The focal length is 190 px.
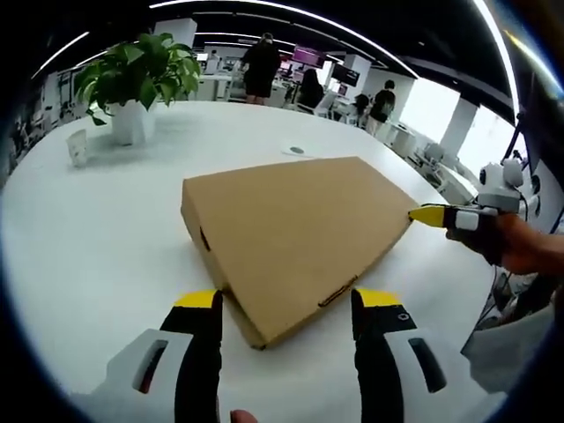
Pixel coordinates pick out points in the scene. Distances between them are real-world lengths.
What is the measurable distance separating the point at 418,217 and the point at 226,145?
1.411ft

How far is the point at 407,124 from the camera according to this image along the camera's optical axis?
4.292 meters

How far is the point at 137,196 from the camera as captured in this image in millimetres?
233

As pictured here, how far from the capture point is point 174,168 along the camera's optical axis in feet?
1.027

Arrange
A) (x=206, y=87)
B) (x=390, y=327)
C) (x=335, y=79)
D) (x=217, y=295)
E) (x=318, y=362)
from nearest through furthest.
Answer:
(x=390, y=327) < (x=217, y=295) < (x=318, y=362) < (x=206, y=87) < (x=335, y=79)

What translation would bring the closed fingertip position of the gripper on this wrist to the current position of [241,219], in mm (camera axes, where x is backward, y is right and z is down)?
(-15, -34, -43)

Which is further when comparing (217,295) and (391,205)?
(391,205)

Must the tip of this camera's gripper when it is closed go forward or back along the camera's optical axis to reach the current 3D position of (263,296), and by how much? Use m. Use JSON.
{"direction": "back", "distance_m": 0.023}

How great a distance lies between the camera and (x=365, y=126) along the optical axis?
11.388ft

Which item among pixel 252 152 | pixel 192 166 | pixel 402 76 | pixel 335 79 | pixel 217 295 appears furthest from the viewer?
pixel 402 76

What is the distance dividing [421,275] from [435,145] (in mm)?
4970

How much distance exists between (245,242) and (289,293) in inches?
1.82

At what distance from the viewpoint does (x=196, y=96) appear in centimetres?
222.5

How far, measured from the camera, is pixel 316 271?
0.400 ft

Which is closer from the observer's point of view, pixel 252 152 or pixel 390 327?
pixel 390 327

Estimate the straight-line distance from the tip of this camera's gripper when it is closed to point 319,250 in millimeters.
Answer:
35

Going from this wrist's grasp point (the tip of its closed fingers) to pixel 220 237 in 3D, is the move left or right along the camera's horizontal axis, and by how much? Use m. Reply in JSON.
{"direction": "left", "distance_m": 0.045}

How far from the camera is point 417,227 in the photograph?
1.226 ft

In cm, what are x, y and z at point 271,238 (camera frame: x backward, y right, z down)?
(-13.4, -1.2, 2.0)

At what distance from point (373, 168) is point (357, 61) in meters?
6.913

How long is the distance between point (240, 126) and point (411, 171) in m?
0.782

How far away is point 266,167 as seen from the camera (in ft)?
0.646

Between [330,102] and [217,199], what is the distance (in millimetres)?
2927

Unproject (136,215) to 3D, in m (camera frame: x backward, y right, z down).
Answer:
(-0.209, -0.228, 0.007)

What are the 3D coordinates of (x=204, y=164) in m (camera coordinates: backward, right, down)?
(-0.347, -0.172, -0.095)

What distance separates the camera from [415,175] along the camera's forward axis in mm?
712

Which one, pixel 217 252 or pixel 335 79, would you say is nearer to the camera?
pixel 217 252
